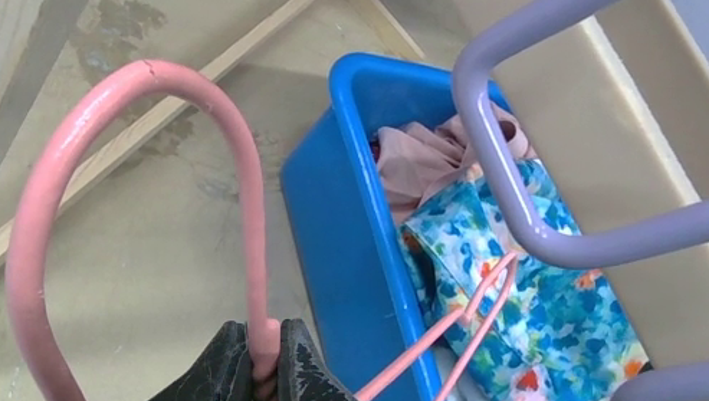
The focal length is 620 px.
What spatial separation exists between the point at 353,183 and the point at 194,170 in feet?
0.437

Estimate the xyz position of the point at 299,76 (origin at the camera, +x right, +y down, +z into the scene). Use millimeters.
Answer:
(-55, -121, 612)

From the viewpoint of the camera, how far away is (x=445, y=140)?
530 mm

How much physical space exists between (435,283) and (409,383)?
67 mm

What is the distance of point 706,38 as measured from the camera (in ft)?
2.390

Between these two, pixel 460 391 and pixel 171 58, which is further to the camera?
pixel 171 58

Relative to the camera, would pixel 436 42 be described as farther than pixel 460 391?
Yes

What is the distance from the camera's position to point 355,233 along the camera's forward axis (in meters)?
0.441

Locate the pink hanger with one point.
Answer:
(28, 224)

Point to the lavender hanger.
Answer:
(603,249)

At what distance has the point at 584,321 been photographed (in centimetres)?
42.6

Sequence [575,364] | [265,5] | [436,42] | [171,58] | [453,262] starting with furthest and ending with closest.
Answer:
[436,42] > [265,5] > [171,58] > [575,364] > [453,262]

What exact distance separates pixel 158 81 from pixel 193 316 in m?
0.357

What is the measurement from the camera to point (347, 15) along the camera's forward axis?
706 millimetres

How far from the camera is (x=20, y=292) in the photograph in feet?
0.287

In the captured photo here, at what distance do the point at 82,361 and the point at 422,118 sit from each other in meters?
0.340

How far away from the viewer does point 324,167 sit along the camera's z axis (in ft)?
1.550

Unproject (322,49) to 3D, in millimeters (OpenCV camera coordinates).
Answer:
(-35, -157, 653)

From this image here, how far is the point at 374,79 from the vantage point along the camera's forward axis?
48.2cm
